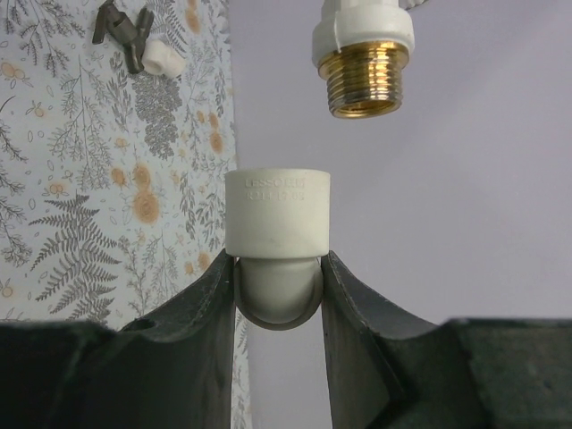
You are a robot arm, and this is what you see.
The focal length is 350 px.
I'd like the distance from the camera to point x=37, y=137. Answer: It's roughly 34.6 cm from the lens.
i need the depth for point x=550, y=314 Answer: The camera is 48.6 cm from point x=550, y=314.
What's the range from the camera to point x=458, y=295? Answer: Its depth is about 53.1 cm.
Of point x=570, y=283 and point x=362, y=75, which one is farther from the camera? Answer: My answer is point x=570, y=283.
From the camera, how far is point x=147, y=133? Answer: Close to 48.2 cm.
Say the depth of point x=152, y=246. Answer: Close to 46.8 cm.
